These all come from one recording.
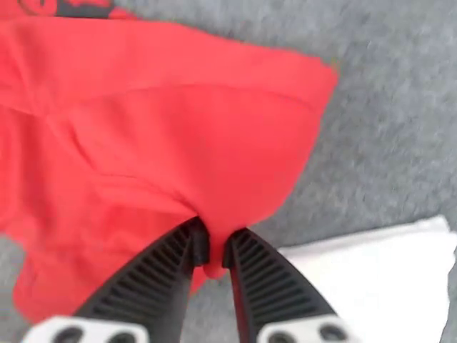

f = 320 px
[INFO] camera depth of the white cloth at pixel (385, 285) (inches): 11.3
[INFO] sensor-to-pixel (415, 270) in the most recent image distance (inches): 11.5
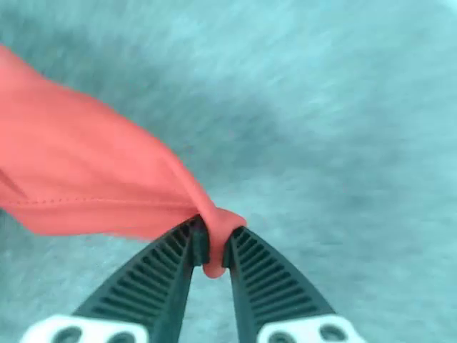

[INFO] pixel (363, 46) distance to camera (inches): 11.0
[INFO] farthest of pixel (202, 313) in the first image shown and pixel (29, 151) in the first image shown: pixel (202, 313) in the first image shown
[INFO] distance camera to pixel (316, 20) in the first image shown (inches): 9.8
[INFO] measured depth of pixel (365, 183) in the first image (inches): 11.2
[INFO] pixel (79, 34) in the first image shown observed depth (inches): 7.8
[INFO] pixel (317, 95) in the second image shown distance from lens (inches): 10.9
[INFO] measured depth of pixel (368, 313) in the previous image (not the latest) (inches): 11.3
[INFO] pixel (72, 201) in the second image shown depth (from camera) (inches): 6.3
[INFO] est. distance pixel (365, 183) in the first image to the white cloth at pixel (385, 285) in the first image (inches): 3.7
